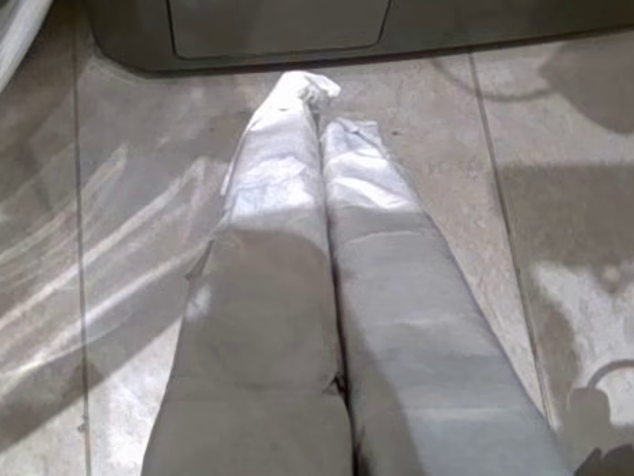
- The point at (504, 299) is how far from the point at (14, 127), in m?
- 0.401 m
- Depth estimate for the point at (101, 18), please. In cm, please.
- 63.6 cm
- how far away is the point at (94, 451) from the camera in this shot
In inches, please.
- 24.3 in
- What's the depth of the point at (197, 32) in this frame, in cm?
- 63.9 cm
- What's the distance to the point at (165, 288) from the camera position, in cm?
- 65.9 cm
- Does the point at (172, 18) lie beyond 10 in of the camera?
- Yes
